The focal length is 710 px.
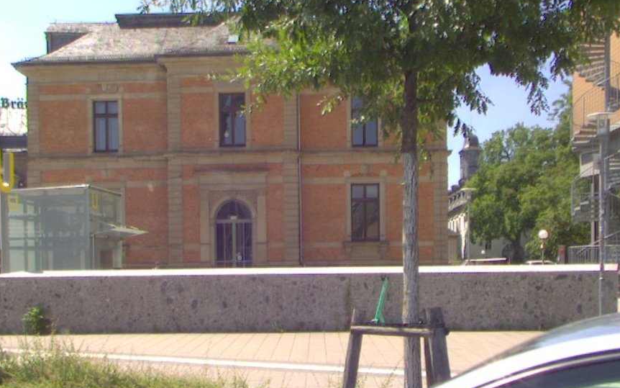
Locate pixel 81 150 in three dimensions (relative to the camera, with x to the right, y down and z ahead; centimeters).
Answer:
(-1096, -200, 3395)

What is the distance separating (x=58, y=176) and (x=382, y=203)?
611 inches

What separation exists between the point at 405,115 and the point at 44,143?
3204 centimetres

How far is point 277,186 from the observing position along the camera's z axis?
3289 cm

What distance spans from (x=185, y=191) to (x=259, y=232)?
391cm

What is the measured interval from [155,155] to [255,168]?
4956mm

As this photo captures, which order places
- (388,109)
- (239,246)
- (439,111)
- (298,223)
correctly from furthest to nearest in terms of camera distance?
1. (239,246)
2. (298,223)
3. (439,111)
4. (388,109)

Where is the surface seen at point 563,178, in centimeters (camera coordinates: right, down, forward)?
(2291, -122, 6576)

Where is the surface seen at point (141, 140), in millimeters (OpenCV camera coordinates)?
(-8090, -2398, 33978)

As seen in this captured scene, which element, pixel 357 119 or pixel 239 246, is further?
pixel 239 246

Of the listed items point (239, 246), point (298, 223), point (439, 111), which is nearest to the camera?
point (439, 111)

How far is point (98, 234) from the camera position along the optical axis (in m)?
24.4

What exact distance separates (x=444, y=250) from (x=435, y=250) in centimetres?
42

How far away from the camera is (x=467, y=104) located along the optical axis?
506 centimetres

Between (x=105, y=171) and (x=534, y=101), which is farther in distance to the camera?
(x=105, y=171)

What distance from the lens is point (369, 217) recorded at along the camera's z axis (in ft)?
127

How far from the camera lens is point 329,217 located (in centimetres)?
3350

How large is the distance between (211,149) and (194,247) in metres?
4.47

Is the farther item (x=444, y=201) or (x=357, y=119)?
(x=444, y=201)

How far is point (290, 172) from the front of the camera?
32.9 m

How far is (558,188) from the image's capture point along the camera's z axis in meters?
64.1

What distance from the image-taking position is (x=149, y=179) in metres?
33.8

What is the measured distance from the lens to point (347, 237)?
3337cm
